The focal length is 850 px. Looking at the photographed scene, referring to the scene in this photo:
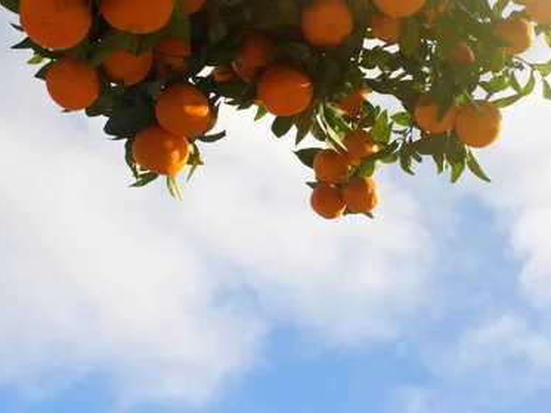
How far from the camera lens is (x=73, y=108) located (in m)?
2.25

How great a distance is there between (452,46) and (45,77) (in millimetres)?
1165

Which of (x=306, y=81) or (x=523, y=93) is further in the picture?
(x=523, y=93)

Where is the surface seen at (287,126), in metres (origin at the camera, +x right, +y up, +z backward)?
(0.04, 0.25, -2.62)

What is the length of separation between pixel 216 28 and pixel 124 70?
0.27m

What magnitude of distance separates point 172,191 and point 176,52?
51 cm

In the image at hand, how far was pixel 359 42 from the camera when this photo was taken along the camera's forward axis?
7.86 feet

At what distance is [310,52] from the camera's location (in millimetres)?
2364

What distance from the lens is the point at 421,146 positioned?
2655 mm

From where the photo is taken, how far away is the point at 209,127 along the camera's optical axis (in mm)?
2524

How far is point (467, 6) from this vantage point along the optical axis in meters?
2.44

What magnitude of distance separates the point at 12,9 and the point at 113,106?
1.40 feet

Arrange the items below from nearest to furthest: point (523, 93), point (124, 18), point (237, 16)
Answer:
point (124, 18) → point (237, 16) → point (523, 93)

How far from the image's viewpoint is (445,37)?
2323mm

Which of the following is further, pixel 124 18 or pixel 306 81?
pixel 306 81

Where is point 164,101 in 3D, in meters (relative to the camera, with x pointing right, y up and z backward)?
(-0.30, 0.29, -2.28)

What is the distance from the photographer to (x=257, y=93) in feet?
7.81

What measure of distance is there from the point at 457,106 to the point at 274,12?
0.60m

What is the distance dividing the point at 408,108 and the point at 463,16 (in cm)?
33

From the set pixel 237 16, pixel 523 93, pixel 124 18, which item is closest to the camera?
pixel 124 18

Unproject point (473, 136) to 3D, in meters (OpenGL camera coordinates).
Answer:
(0.56, 0.20, -2.43)

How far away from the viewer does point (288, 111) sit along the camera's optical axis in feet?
7.65

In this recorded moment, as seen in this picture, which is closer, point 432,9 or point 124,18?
point 124,18
